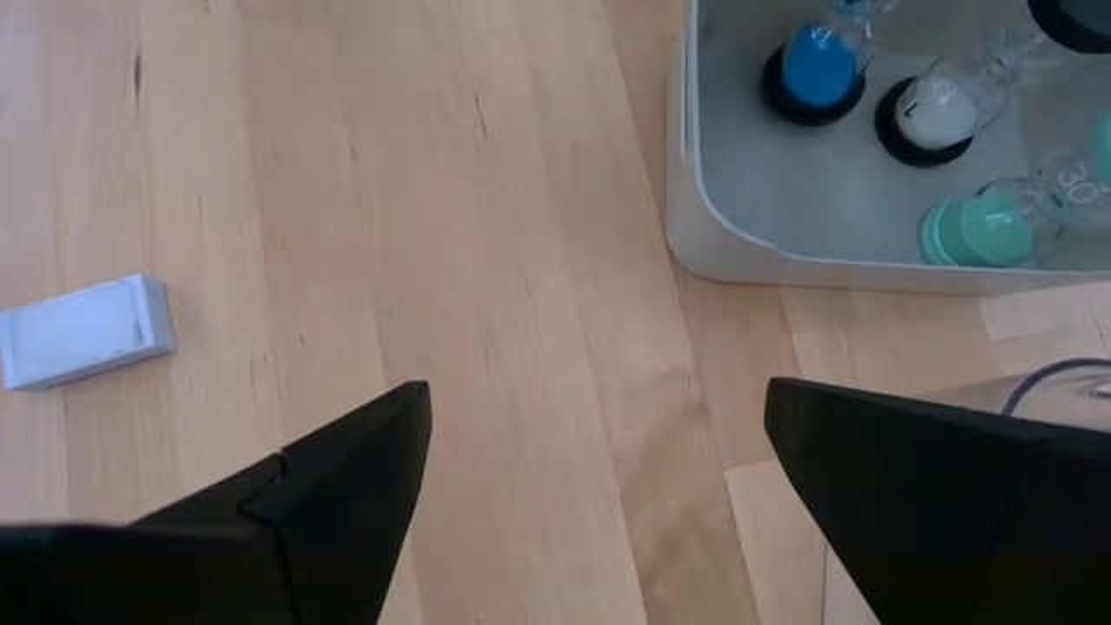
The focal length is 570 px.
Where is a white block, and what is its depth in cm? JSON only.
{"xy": [75, 335], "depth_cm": 24.0}
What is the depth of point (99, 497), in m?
0.24
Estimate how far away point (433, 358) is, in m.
0.26
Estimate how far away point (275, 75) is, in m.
0.28
